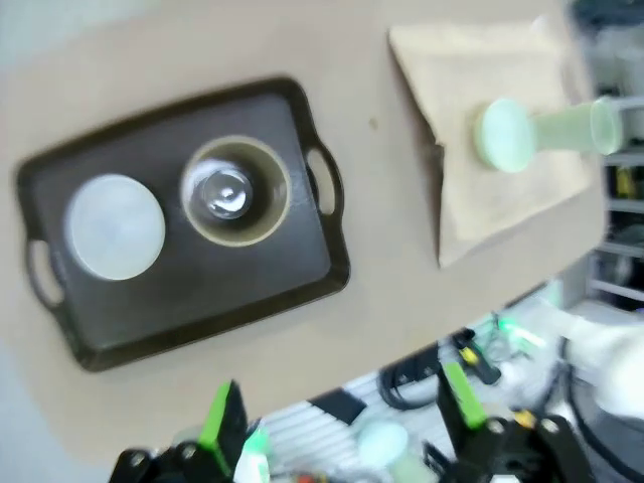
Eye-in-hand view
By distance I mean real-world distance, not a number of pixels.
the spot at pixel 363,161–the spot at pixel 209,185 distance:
22.2 cm
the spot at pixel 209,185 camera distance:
41.4 cm
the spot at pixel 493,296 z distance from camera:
65.8 cm
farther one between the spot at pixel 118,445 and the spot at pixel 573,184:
the spot at pixel 573,184
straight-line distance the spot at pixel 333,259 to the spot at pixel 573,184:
51.6 cm
